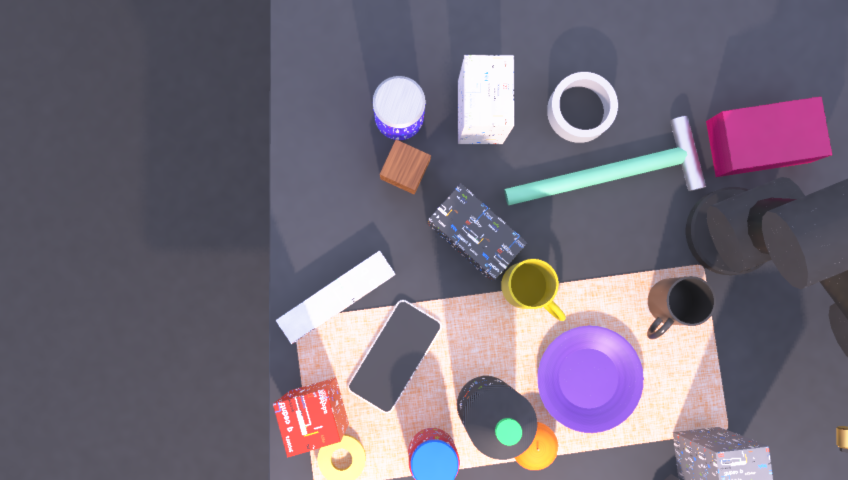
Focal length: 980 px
The estimated depth of the spot at (296, 70) from the camera is 1.48 m.
The range from the camera to the jar located at (433, 455) is 1.32 m.
In camera coordinates, the plate located at (590, 379) has a depth of 1.45 m.
The range from the camera to the mug located at (532, 287) is 1.46 m.
When the spot at (89, 259) and the spot at (650, 30) are compared by camera distance, the farther is the spot at (89, 259).
